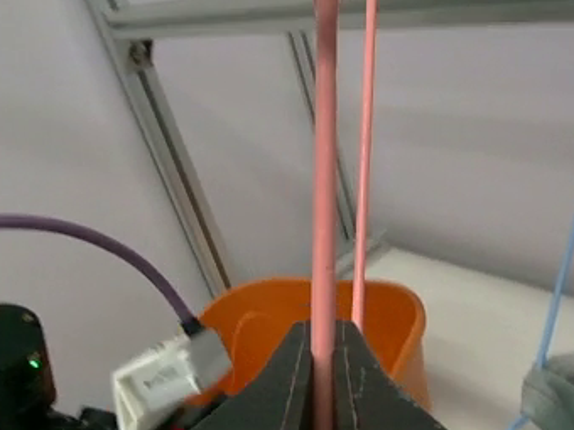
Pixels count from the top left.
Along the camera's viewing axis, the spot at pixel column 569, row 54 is 0.73 meters out.
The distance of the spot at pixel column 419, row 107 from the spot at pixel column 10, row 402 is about 0.74 meters.
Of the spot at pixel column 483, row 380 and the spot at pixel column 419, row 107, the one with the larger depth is the spot at pixel column 419, row 107.
